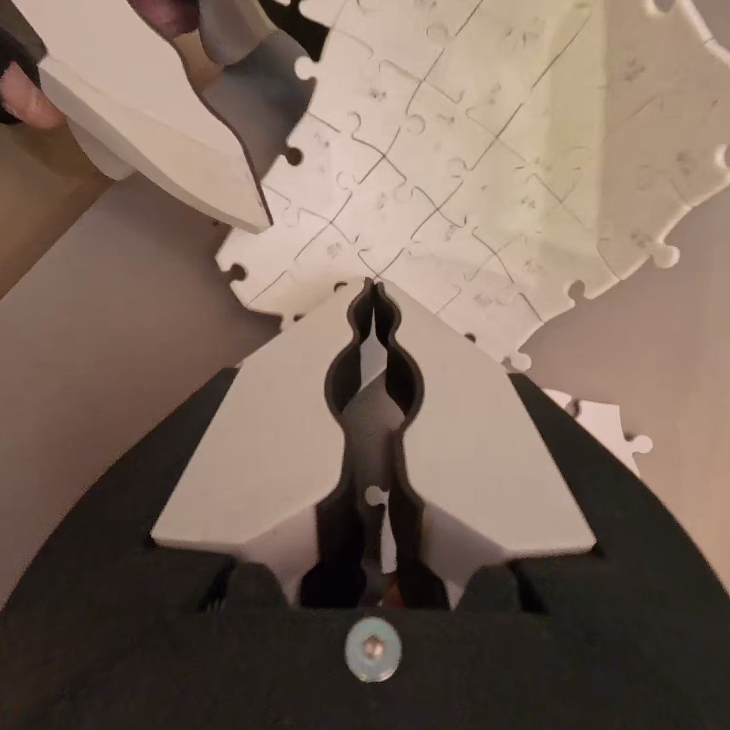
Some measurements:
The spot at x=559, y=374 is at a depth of 6.1 in.
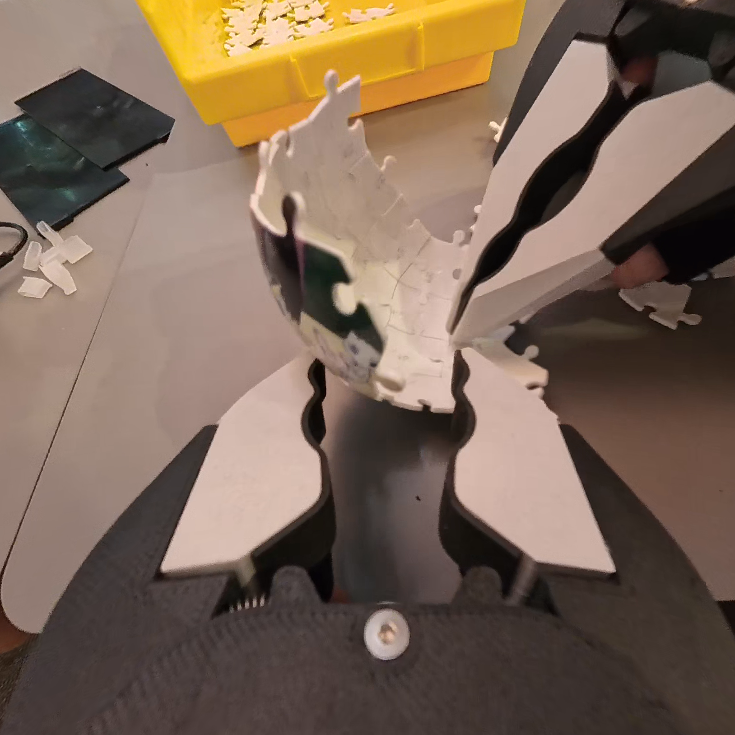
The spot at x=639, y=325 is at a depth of 6.1 in.
